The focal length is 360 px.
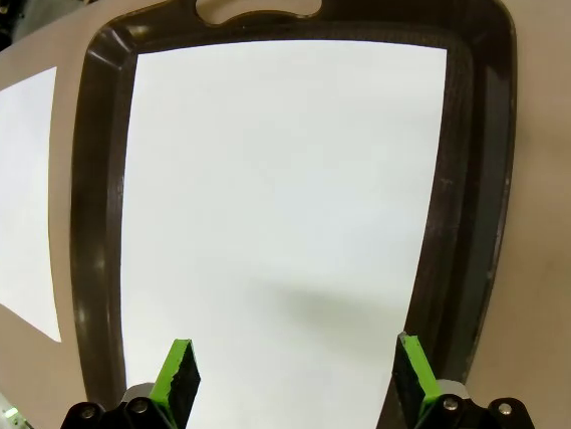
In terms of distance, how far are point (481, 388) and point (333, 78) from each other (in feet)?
0.62

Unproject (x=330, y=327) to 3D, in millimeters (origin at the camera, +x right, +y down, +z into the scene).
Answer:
(25, 63, 195)

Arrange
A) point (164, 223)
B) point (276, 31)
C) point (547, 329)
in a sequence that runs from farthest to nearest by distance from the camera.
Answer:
point (164, 223) → point (276, 31) → point (547, 329)

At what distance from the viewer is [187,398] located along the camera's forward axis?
110mm

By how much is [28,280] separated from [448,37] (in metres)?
0.46

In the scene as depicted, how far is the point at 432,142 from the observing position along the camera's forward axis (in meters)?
0.17

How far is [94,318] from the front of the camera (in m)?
0.27

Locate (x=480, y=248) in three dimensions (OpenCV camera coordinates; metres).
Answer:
(0.091, 0.015, 0.151)

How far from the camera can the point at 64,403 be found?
1.152 feet

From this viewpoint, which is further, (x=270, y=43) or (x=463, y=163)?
(x=270, y=43)

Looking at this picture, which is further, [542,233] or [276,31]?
[276,31]

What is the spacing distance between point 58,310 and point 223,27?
32.0cm

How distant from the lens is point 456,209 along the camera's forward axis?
0.16 m

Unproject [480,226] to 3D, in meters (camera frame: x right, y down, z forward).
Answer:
(0.091, 0.005, 0.152)

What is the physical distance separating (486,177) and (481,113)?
3.2 cm

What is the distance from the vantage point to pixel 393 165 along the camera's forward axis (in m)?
0.17

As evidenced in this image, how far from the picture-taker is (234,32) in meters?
0.20

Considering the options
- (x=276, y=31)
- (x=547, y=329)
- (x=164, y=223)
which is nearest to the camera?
(x=547, y=329)

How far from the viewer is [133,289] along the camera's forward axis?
0.846ft

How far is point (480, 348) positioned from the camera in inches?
6.45

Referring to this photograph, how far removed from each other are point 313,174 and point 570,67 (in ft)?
0.51

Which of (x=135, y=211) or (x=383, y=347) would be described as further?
(x=135, y=211)
